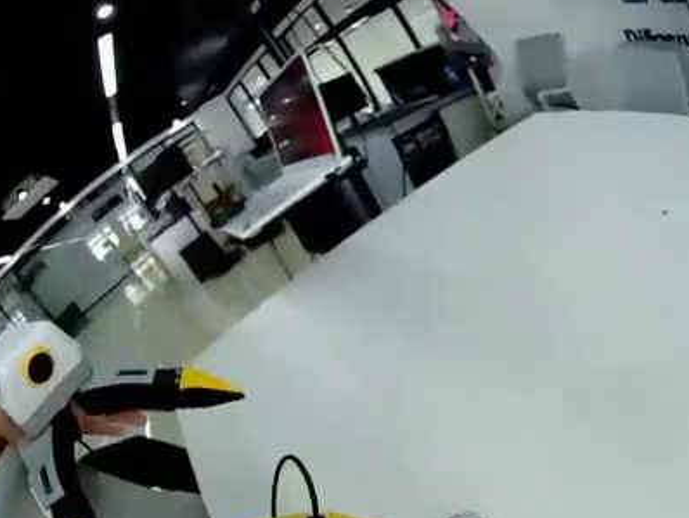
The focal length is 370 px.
<question>I want to know how far the spot at (23, 298) is from the camera.
[A] 5.98 meters
[B] 9.08 meters
[C] 3.94 meters
[D] 2.59 meters</question>
<answer>[C]</answer>
<question>is the spot at (309, 78) nearer to camera compared to the spot at (457, 35)
[A] Yes
[B] No</question>
<answer>[A]</answer>
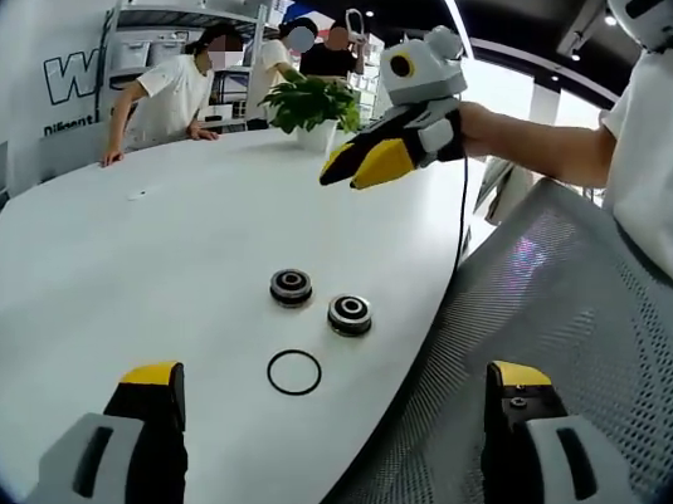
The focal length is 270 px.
<question>I want to know how far the spot at (254, 360) is from the camera.
[A] 0.43 meters
[B] 0.20 meters</question>
<answer>[B]</answer>
<question>is the spot at (204, 200) nearer to camera compared to the spot at (552, 146)
[A] Yes
[B] No</question>
<answer>[B]</answer>
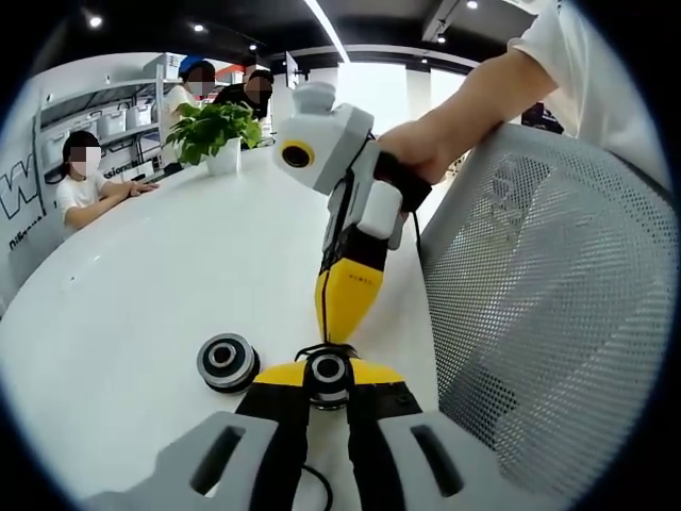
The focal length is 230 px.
<question>I want to know how far the spot at (232, 266) is from the camera.
[A] 0.24 meters
[B] 0.43 meters
[C] 0.79 meters</question>
<answer>[A]</answer>
<question>is the spot at (450, 334) nearer to camera compared to the spot at (419, 250)
[A] Yes
[B] No</question>
<answer>[A]</answer>
